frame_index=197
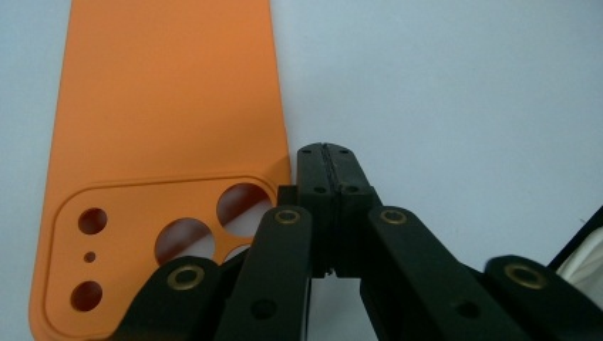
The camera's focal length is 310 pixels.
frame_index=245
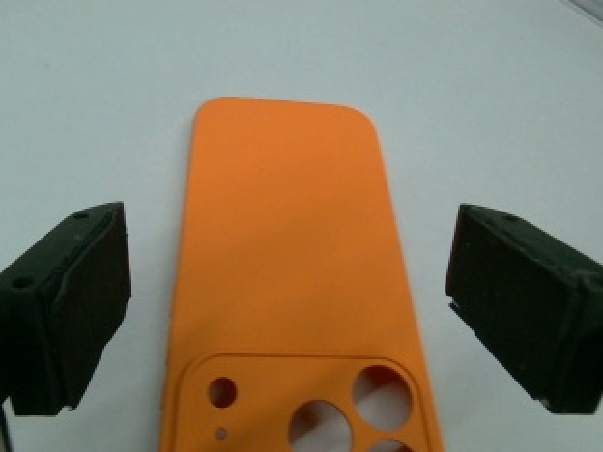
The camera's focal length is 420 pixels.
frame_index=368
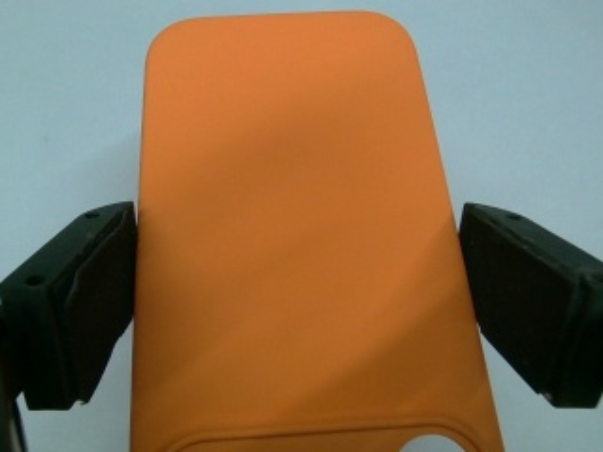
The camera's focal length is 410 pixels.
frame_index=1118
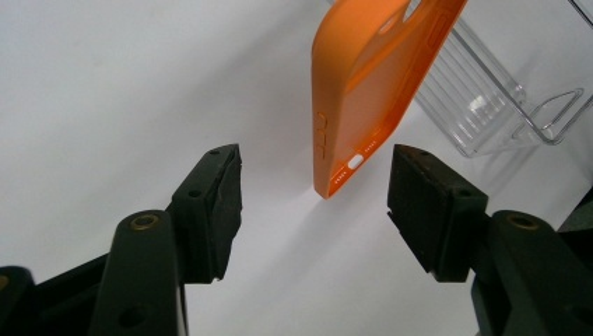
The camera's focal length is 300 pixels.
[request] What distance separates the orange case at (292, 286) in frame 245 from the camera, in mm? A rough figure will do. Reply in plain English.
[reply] Roughly 132 millimeters.
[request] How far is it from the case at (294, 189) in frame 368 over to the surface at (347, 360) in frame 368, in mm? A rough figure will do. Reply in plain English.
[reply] It's about 37 millimeters.
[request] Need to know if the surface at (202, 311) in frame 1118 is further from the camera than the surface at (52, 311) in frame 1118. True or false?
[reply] true
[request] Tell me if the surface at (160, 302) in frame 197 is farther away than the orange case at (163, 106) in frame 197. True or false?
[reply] false
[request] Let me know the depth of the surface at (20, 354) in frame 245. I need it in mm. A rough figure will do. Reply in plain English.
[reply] Around 64 millimeters.
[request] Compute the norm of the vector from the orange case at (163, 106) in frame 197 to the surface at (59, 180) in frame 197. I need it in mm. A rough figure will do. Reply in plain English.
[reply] Somewhere around 39 millimeters.
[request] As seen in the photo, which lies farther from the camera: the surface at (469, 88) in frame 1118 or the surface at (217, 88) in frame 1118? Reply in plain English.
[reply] That's the surface at (469, 88) in frame 1118.
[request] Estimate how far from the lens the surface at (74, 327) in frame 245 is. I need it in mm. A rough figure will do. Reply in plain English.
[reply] 70 millimeters, roughly.
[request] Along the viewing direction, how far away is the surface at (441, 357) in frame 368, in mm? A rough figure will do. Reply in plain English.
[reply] About 85 millimeters from the camera.
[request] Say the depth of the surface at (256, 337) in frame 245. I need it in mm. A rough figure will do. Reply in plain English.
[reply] Its depth is about 121 millimeters.
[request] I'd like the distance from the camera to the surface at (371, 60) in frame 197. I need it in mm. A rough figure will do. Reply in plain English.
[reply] Depth: 141 millimeters.
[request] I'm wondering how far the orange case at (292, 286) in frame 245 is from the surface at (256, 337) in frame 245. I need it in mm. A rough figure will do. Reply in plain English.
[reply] Best guess: 20 millimeters.
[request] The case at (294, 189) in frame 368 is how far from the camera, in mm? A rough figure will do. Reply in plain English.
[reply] I'd estimate 90 millimeters.
